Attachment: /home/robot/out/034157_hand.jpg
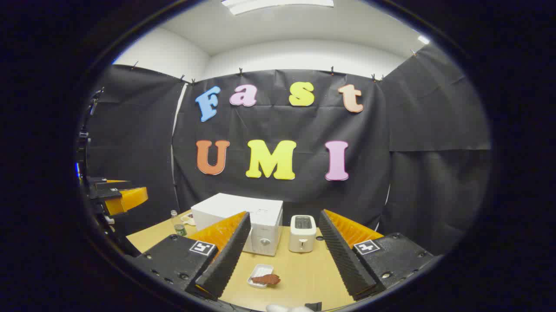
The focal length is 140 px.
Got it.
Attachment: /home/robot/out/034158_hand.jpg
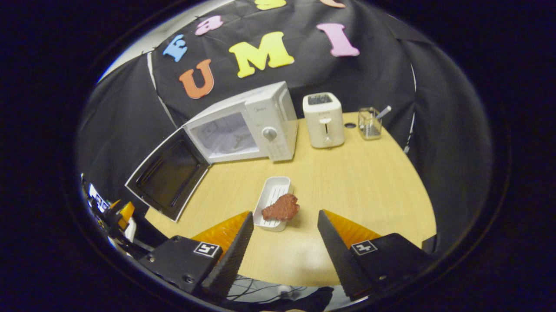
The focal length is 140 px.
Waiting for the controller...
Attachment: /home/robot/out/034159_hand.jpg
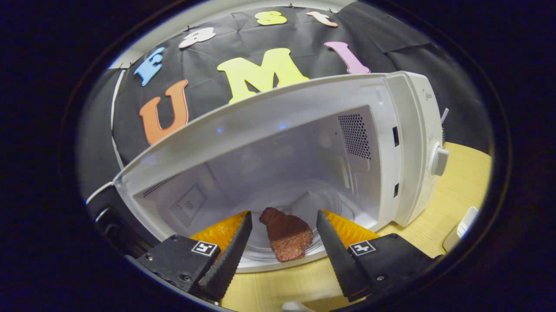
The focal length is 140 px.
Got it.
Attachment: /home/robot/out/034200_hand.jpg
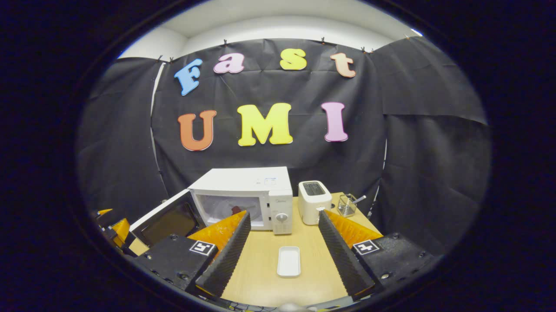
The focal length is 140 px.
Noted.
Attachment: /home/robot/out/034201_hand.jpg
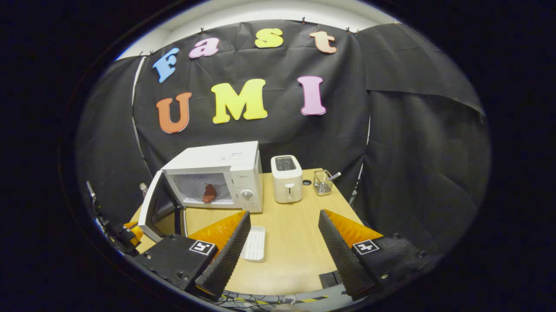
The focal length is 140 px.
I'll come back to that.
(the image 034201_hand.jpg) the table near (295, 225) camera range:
48.3 cm
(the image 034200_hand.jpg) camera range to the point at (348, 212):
61.3 cm
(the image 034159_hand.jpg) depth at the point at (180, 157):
8.1 cm
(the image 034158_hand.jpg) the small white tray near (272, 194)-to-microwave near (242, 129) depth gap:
29.9 cm
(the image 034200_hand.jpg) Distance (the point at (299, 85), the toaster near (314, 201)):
84.4 cm
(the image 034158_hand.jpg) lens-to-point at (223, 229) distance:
10.2 cm
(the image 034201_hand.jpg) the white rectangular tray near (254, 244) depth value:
38.4 cm
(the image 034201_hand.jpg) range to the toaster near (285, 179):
56.2 cm
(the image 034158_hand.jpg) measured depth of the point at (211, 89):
76.9 cm
